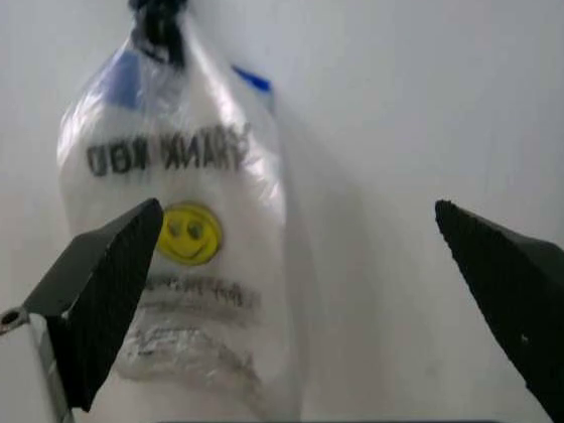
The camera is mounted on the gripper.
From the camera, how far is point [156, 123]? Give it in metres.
0.400 metres

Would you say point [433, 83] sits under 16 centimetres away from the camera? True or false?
false

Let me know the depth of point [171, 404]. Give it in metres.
0.563 metres

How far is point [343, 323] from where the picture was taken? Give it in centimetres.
49.7 centimetres

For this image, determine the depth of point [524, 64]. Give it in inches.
15.5 inches

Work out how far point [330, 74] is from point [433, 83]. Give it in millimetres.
124 millimetres

